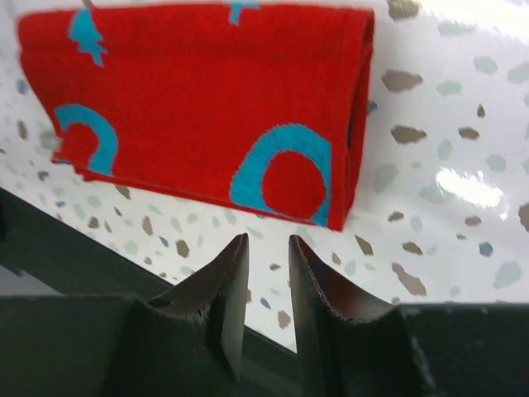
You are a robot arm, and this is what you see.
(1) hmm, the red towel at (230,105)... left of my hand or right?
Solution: left
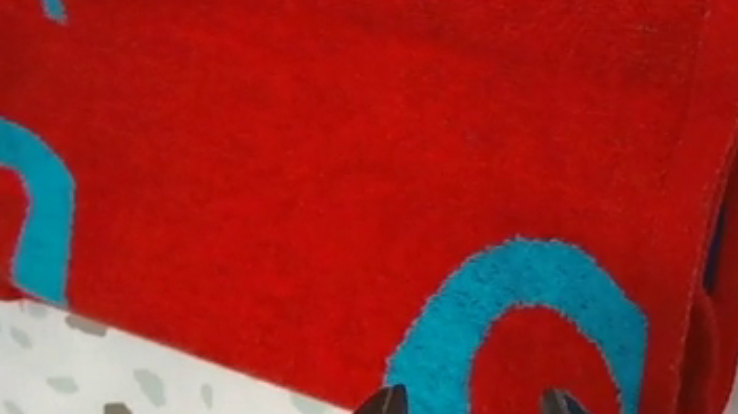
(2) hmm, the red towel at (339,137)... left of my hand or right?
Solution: left
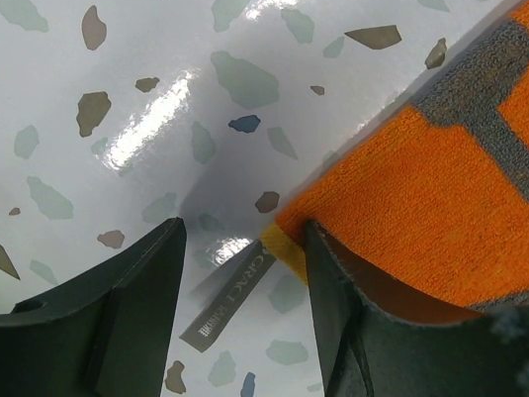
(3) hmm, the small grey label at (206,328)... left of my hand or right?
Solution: left
